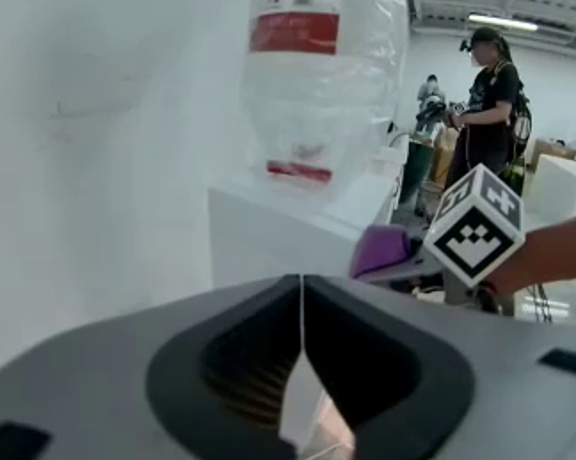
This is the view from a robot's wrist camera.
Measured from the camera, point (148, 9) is sixteen inches away.
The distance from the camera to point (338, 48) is twelve inches.
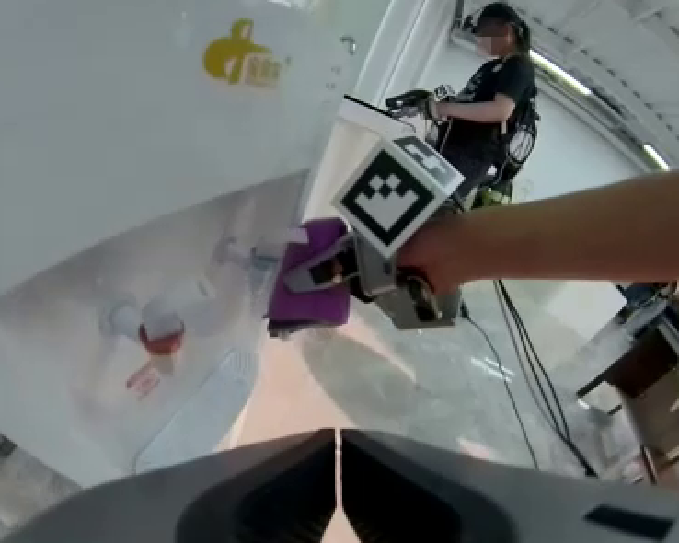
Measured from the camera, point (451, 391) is forty-three inches away.
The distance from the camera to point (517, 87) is forty inches.
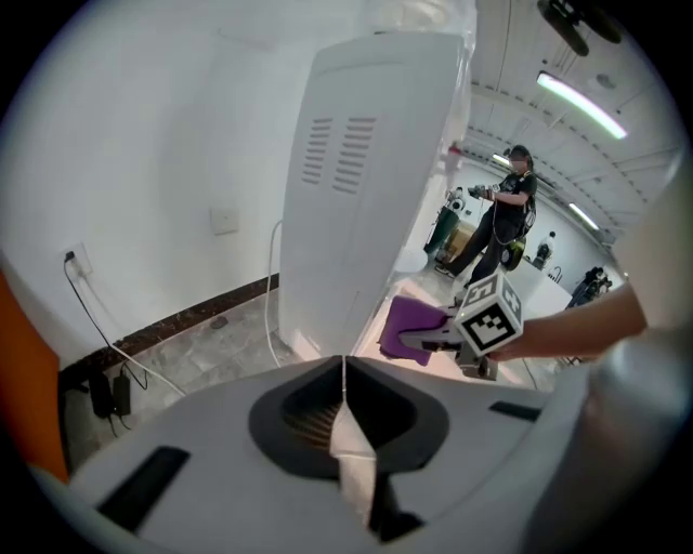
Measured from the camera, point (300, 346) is twenty inches away.
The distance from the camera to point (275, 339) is twenty-three inches.
